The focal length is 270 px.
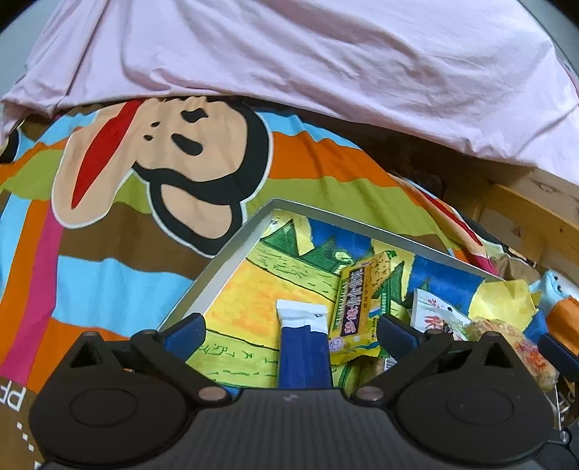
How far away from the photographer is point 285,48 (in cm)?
36.9

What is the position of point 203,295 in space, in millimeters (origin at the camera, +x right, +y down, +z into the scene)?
(-75, 38, 217)

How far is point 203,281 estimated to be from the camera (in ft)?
0.705

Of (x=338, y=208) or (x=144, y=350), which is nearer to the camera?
(x=144, y=350)

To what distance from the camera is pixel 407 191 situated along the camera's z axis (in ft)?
1.343

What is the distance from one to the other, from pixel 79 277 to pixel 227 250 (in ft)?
0.488

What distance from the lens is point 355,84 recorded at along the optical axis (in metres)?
0.374

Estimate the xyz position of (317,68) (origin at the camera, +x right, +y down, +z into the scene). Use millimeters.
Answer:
(43, -303, 371)

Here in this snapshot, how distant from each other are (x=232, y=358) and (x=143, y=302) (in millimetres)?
91

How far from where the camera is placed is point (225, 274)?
0.245m

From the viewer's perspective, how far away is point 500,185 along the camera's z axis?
16.26 inches

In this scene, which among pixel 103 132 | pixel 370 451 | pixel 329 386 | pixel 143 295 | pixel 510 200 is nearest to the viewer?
pixel 370 451

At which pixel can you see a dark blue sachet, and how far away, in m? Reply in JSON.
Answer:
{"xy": [304, 347], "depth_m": 0.193}

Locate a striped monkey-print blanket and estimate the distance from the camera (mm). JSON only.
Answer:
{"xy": [109, 217], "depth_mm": 228}

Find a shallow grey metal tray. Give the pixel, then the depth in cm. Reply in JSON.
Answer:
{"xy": [232, 250], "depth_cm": 25.0}

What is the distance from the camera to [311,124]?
0.411 m

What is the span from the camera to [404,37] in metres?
0.315

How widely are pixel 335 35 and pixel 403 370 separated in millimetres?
497

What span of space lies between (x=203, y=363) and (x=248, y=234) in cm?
14.1

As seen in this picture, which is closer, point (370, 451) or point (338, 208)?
point (370, 451)
